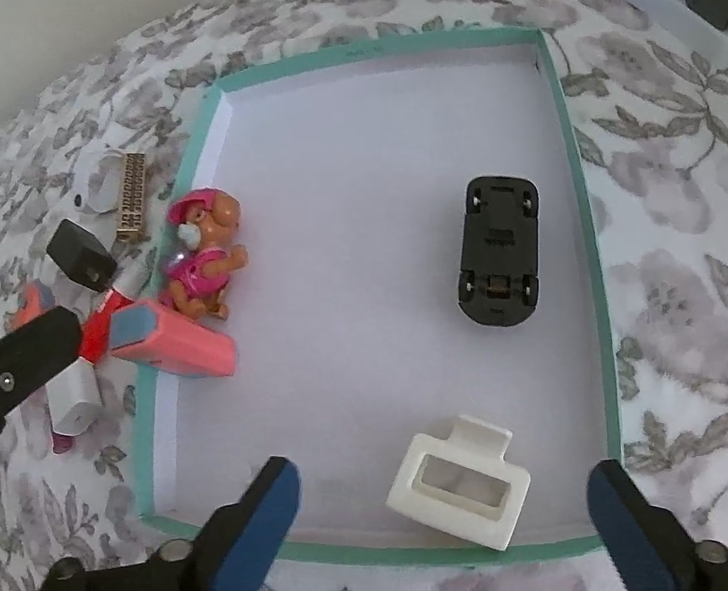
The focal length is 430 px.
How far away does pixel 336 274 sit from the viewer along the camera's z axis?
0.748ft

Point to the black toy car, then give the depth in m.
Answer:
(502, 249), 0.184 m

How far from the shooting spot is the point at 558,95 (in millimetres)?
208

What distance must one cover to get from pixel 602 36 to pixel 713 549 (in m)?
0.34

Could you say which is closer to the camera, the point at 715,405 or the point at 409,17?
the point at 715,405

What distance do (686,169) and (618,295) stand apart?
0.10 meters

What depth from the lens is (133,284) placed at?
10.91 inches

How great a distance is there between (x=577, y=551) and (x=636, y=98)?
27.2cm

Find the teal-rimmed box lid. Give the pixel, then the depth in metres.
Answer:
(585, 215), 0.180 metres

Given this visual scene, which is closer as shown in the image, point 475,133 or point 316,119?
point 475,133

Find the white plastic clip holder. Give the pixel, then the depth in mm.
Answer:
(459,490), 159 mm

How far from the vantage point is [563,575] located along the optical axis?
0.490ft

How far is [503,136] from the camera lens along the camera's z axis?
0.763ft

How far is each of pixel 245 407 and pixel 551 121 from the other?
23.9 cm

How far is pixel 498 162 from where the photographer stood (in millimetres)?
227

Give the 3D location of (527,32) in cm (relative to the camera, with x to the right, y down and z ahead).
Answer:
(9.6, -17.5, 22.9)

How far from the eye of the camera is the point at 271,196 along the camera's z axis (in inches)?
10.23

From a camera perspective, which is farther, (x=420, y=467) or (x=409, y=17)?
(x=409, y=17)

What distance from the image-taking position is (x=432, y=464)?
0.16m

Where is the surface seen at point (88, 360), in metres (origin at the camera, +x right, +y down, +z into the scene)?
(-0.192, 0.037, 0.252)
